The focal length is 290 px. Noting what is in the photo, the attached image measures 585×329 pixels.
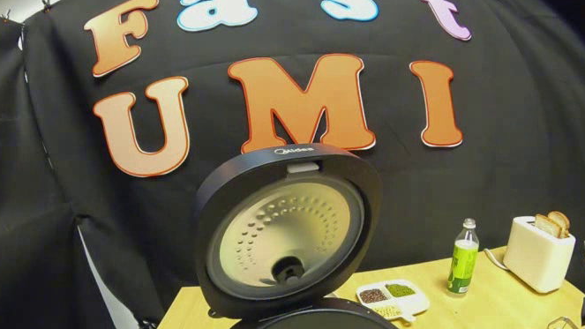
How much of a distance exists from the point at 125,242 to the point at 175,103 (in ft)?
1.907

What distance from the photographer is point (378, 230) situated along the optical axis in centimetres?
78.6

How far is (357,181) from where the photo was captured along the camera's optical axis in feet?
0.993

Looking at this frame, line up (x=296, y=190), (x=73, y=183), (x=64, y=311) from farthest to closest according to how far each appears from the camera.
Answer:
(x=73, y=183) → (x=64, y=311) → (x=296, y=190)

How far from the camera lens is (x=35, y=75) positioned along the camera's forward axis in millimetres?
665

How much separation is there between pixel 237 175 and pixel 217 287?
16.7 centimetres

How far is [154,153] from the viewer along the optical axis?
749mm

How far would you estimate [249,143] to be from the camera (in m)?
0.747

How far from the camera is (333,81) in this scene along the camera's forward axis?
743mm

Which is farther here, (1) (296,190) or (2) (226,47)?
(2) (226,47)

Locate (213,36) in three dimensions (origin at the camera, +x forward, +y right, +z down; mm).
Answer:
(726, -197, -435)

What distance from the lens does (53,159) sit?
70.6 cm

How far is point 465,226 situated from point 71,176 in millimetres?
1165

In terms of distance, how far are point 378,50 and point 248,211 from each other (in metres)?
0.720

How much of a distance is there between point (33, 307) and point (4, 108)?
28.36 inches

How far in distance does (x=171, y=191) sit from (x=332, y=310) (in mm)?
607

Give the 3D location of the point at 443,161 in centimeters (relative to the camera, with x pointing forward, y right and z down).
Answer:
(78.3, 46.4, -3.6)

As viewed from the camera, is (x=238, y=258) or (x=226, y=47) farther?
(x=226, y=47)

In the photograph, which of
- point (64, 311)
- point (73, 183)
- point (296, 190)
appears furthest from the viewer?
point (73, 183)

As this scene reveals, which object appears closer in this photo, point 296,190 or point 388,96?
point 296,190

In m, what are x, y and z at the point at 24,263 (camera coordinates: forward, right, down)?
(0.455, -0.714, 0.260)

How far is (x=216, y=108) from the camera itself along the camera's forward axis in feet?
2.433

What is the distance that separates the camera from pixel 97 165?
77.8 cm
